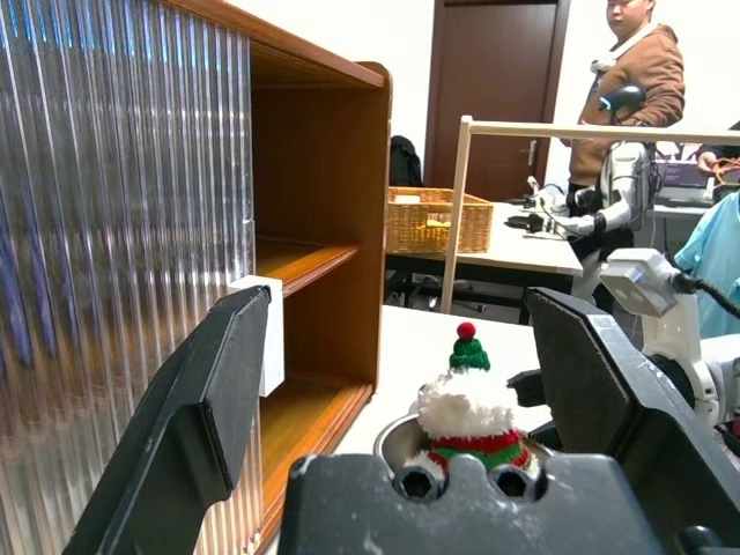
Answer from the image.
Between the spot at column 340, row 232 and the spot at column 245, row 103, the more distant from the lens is the spot at column 340, row 232.
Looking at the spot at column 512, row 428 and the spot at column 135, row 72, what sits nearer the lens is the spot at column 135, row 72.
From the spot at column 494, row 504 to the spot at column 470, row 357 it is 30.2 cm.
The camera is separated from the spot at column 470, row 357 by 35.3 cm.
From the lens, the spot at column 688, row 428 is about 6.6 cm away.
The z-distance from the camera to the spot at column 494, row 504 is 5.8 cm.
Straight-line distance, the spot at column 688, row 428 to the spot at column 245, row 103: 23.8 cm.
